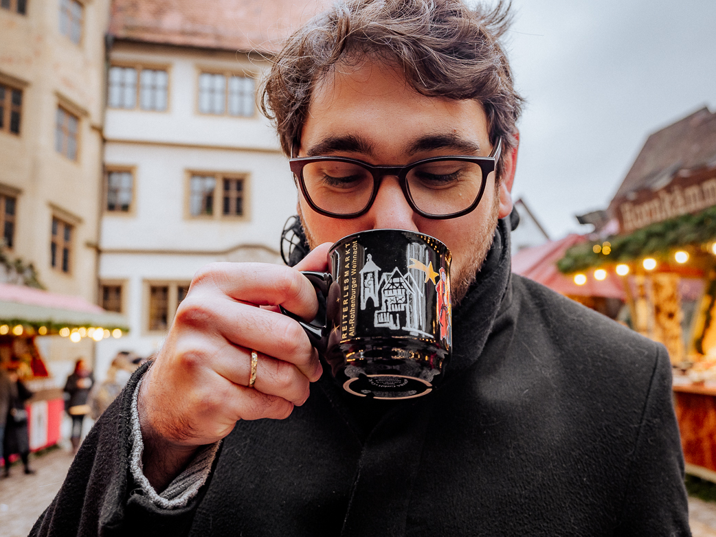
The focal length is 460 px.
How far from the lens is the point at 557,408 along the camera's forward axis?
1.25 meters

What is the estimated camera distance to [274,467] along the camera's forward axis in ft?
3.91

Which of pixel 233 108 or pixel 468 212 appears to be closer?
pixel 468 212

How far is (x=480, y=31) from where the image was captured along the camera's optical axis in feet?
4.30

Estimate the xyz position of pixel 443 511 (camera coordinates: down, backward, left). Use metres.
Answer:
(0.59, -1.10, -0.21)

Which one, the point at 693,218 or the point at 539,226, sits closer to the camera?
the point at 693,218

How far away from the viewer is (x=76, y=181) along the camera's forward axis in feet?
40.7

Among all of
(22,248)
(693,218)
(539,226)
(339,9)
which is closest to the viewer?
(339,9)

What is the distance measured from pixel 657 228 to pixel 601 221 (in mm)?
5228

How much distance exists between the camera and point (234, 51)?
560 inches

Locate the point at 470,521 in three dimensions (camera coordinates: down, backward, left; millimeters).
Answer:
(607, -1096, -269)

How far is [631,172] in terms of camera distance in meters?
10.7

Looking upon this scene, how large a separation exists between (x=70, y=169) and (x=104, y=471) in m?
13.8

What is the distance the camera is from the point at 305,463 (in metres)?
1.19

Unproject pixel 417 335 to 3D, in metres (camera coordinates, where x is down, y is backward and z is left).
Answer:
(0.12, -0.80, -0.10)

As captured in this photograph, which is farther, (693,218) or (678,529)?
(693,218)

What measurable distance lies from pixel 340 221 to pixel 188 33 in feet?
51.9

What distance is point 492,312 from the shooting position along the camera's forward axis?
4.01ft

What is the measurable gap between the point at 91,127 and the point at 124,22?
3.73 m

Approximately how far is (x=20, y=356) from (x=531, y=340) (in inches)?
379

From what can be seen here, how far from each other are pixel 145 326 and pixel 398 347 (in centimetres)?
1402

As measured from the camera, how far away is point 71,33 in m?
12.4

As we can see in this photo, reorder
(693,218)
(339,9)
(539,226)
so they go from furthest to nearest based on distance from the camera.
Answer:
1. (539,226)
2. (693,218)
3. (339,9)
